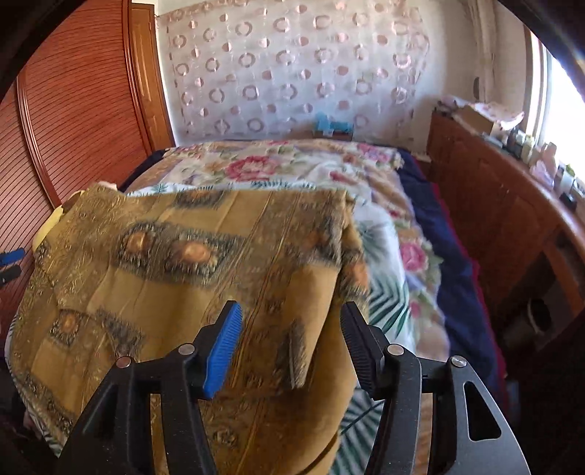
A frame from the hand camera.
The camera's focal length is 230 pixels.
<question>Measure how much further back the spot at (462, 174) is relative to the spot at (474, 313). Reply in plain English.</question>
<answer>By about 715mm.</answer>
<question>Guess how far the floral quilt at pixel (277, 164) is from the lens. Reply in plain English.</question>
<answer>Approximately 965mm.</answer>
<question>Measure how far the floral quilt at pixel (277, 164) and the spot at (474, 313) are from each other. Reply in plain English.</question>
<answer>It comes to 932mm.</answer>
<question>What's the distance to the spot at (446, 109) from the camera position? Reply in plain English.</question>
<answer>That's 1202mm.</answer>
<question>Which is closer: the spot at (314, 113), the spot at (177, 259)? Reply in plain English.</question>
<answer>The spot at (177, 259) is nearer.</answer>
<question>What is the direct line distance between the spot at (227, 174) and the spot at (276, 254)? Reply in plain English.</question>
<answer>Best guess: 833mm.</answer>
